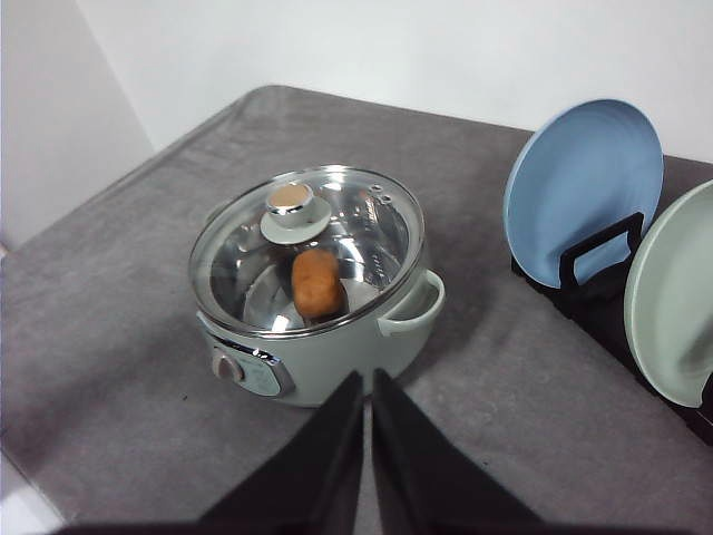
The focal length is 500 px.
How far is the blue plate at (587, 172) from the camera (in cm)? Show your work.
Physical size ~ 19.1 cm
Edges: (506, 236), (656, 135)
Size in the image = sqrt((656 - 506)**2 + (236 - 135)**2) = 181 px
Depth = focal length * physical size / size in the image = 500 * 19.1 / 181 = 52.8 cm
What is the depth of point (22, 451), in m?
0.548
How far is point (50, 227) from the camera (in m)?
0.847
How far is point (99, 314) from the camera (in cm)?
67.8
